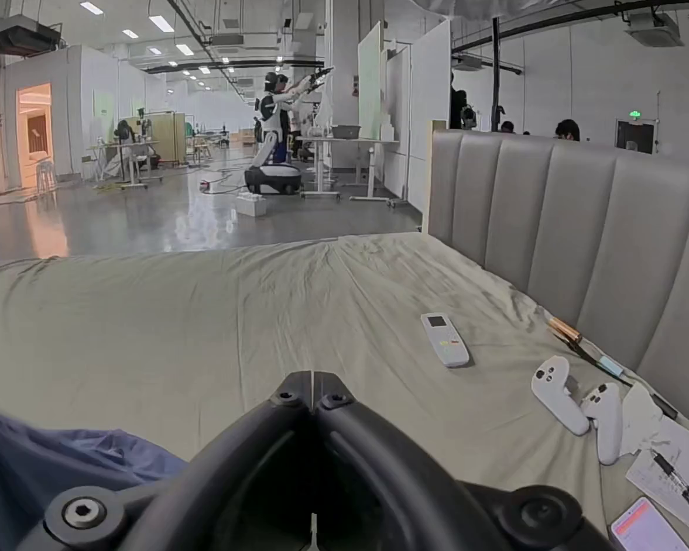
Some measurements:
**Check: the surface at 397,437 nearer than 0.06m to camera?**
no

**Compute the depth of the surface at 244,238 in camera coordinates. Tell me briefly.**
2.53m from the camera.

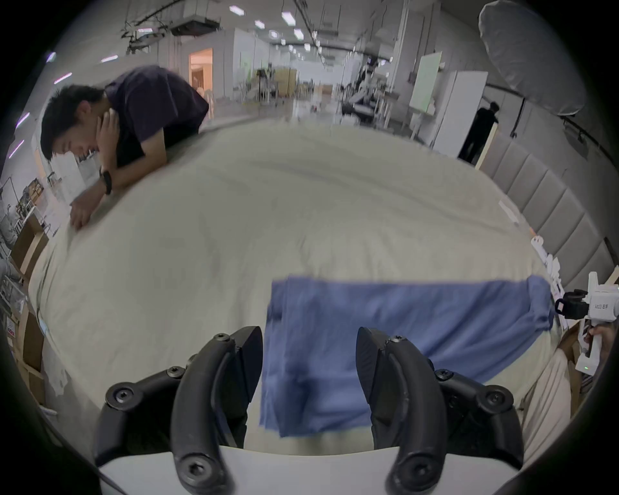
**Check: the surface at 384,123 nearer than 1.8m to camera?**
no

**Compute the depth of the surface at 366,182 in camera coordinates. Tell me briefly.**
0.37m from the camera.

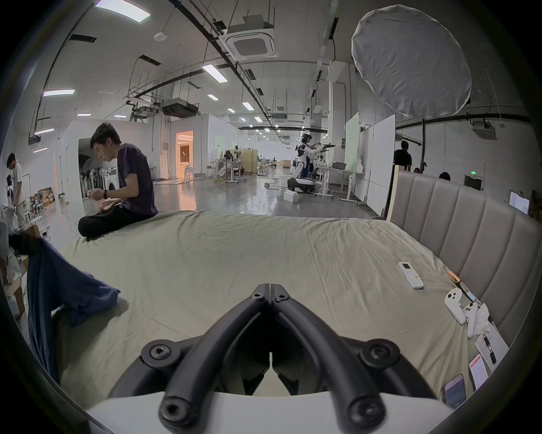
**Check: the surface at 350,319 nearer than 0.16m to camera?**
no

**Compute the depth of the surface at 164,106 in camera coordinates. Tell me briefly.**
4.52m from the camera.

